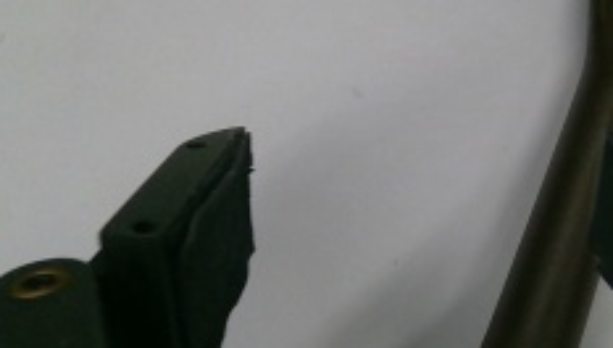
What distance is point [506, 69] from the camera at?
I'd estimate 159 mm.
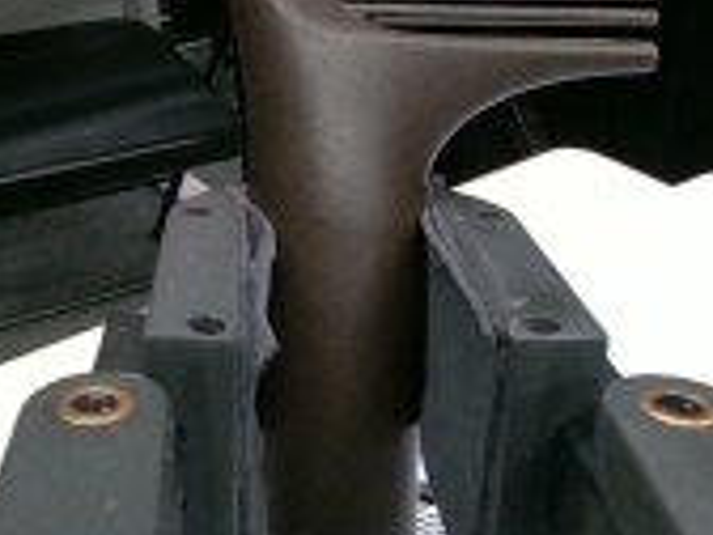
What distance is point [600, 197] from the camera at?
I'd estimate 547 mm.
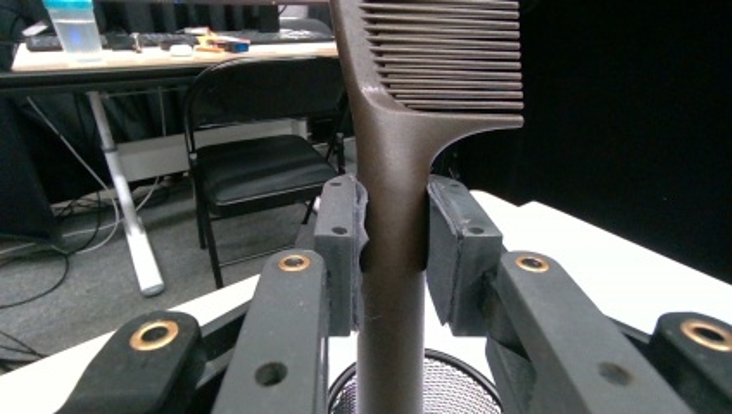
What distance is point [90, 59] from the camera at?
I'd estimate 850 mm.
